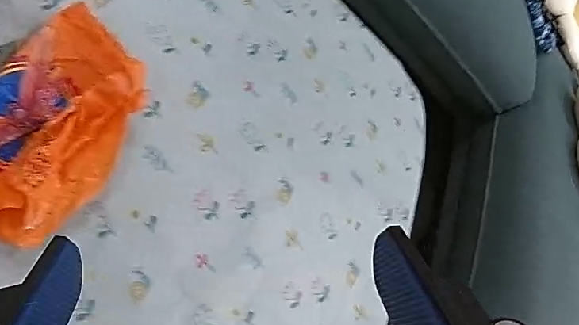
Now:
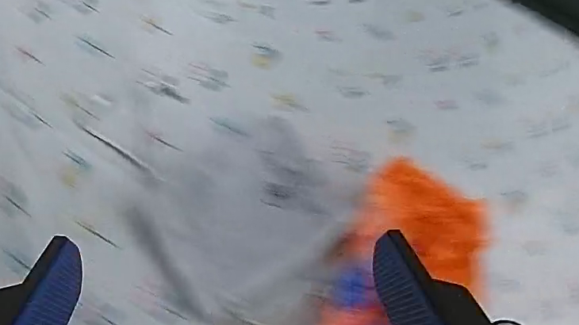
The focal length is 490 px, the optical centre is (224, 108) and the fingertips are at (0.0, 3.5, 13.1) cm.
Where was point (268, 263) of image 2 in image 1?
out of view
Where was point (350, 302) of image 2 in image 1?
out of view
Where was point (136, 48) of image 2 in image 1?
out of view
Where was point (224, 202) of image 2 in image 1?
out of view
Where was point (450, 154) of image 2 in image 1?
[143, 27]
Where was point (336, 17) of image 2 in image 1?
out of view
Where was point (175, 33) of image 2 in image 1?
out of view
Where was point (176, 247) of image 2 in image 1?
out of view
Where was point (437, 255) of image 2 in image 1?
[86, 96]
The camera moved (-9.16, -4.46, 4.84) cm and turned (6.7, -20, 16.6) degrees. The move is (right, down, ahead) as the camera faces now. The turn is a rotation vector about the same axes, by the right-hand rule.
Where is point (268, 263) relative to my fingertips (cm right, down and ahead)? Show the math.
Same point in image 1: out of view, so can't triangulate
Estimated depth ≈ 24.0 cm
Right of the camera ≈ 2.3 cm
Down from the camera ≈ 7.9 cm
From the fingertips = (right, down, depth) - fingertips = (2.3, 7.9, 24.0) - (0.0, 3.5, 13.1) = (2.3, 4.4, 10.9) cm
Between the fingers? no
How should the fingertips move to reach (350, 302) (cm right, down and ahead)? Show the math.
Same point in image 1: out of view, so can't triangulate
Estimated depth ≈ 22.7 cm
Right of the camera ≈ 6.3 cm
Down from the camera ≈ 9.8 cm
From the fingertips = (right, down, depth) - fingertips = (6.3, 9.8, 22.7) - (0.0, 3.5, 13.1) = (6.3, 6.3, 9.6) cm
Between the fingers? no
